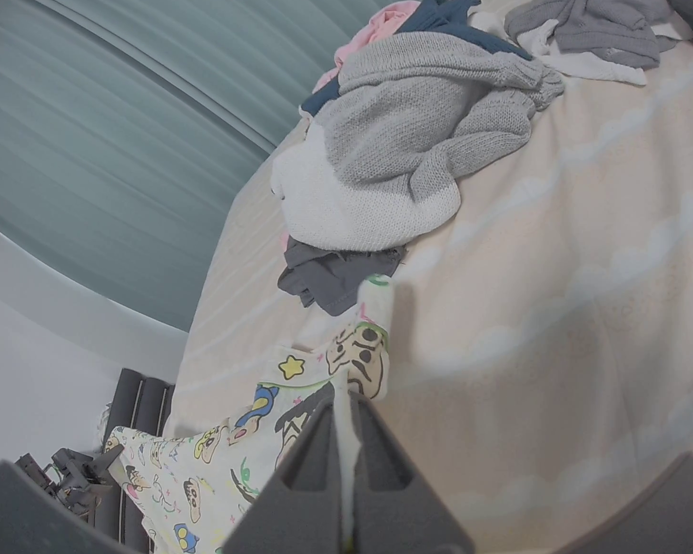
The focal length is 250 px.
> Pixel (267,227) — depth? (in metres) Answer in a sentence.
Along the camera's viewing axis, pixel (267,227) is 0.473 metres out.
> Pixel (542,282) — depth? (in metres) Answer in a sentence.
Along the camera's viewing axis, pixel (542,282) is 0.108 metres out.
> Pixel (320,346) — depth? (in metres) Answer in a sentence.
Along the camera's viewing axis, pixel (320,346) is 0.205 metres out.
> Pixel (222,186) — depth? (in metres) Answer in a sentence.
Along the camera's viewing axis, pixel (222,186) is 1.132 metres out.
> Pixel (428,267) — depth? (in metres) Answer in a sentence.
Along the camera's viewing axis, pixel (428,267) is 0.165 metres out.
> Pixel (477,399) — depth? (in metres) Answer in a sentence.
Along the camera's viewing axis, pixel (477,399) is 0.109 metres out.
